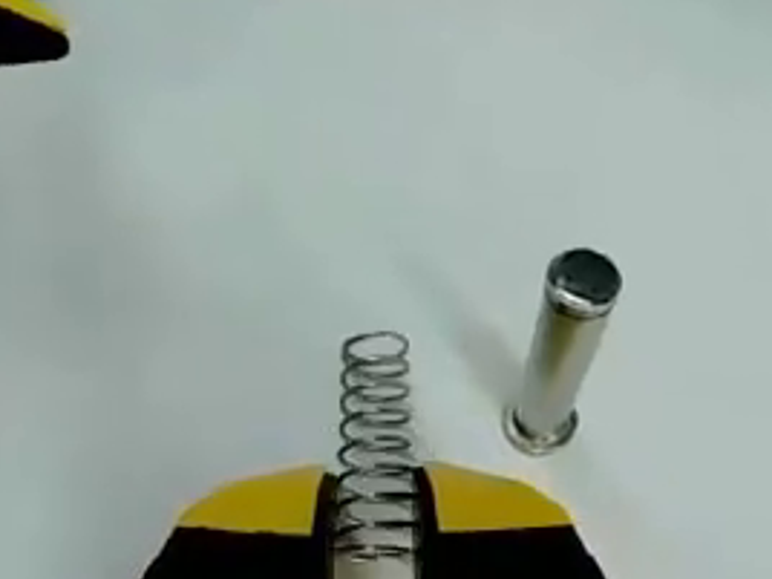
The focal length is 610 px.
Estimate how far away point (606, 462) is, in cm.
11.6
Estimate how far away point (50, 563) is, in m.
0.11
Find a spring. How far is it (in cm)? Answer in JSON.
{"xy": [375, 511], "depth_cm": 11.2}
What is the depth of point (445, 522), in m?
0.08
